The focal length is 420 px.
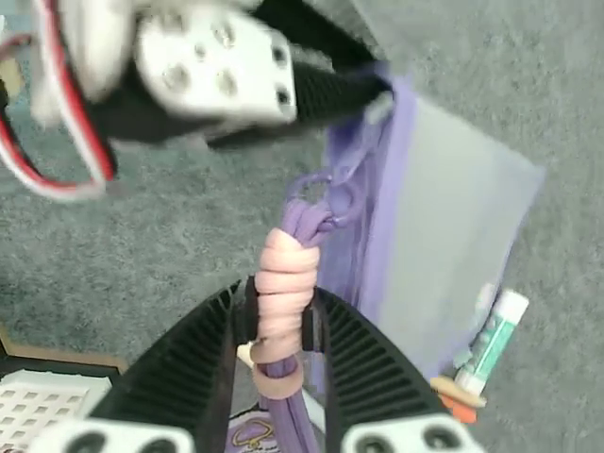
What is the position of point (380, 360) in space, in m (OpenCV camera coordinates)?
(0.016, 0.030, 0.098)

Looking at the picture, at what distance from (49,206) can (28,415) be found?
118mm

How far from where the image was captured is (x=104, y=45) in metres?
0.080

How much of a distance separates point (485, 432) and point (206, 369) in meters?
0.303

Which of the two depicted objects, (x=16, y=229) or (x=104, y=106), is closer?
(x=104, y=106)

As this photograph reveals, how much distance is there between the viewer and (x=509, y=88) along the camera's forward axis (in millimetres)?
300

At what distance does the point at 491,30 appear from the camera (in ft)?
0.960

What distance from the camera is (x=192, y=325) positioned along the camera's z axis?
0.106 metres

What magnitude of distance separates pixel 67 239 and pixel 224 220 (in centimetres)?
8.8

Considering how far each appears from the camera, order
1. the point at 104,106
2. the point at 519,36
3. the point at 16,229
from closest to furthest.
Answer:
the point at 104,106 → the point at 16,229 → the point at 519,36

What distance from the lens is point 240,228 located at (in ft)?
0.867

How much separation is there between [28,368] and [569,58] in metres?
0.411

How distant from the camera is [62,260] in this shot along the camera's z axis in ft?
0.800

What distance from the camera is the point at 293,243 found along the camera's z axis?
119mm

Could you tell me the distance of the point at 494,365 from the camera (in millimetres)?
314

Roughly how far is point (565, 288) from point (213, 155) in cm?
27.8

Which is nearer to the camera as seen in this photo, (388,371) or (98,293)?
(388,371)

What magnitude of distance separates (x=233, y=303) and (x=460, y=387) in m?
0.250

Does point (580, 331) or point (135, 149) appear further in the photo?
point (580, 331)

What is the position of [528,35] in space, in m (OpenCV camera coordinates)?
(0.153, -0.135, 0.300)

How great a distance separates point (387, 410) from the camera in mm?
83

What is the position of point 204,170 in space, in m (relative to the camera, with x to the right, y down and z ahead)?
(-0.064, -0.034, 0.256)

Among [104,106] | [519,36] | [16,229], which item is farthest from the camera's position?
[519,36]
